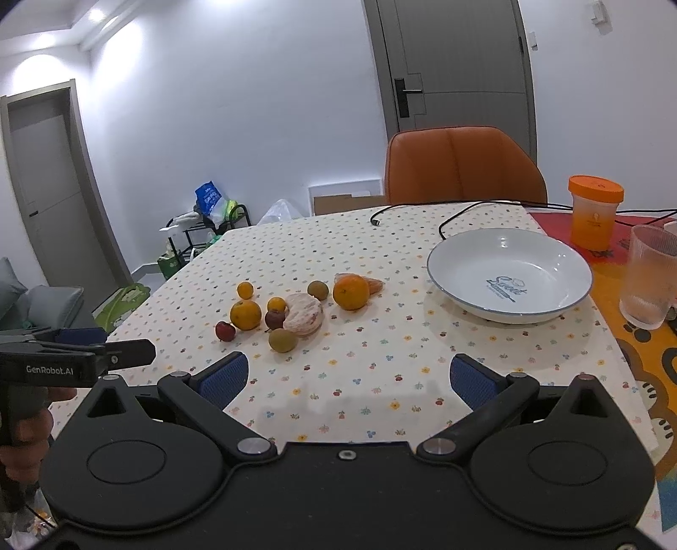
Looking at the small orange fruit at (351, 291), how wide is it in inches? 1.7 inches
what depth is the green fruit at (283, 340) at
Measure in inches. 12.7 inches
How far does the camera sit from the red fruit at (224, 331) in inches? 13.9 inches
